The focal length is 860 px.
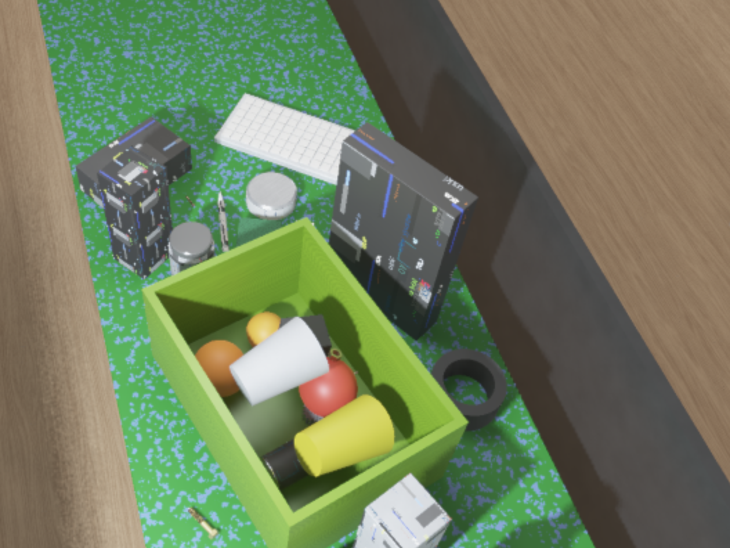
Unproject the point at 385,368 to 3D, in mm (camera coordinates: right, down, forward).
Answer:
(28, 131, 1200)

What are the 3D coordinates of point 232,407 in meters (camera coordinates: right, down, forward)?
(-0.191, 0.193, 1.237)

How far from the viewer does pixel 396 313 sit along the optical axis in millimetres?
1336

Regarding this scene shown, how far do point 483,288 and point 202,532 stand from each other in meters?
0.73

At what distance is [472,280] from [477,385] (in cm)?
39.0

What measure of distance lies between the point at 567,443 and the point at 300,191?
61.5 cm

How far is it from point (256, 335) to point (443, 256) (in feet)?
0.98

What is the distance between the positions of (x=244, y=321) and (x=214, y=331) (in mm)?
48

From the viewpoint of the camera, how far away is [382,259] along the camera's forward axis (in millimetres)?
1275

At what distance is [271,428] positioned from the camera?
122.5 centimetres

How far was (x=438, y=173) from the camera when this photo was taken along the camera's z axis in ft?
3.79

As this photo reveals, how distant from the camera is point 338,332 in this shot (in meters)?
1.29

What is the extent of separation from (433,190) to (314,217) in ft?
1.24

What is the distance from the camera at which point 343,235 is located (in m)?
1.31

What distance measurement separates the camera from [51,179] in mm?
2498

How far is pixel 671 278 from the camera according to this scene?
2.54m

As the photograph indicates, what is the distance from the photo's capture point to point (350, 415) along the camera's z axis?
3.640ft

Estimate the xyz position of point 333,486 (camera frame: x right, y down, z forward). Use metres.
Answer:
(-0.043, 0.292, 1.184)
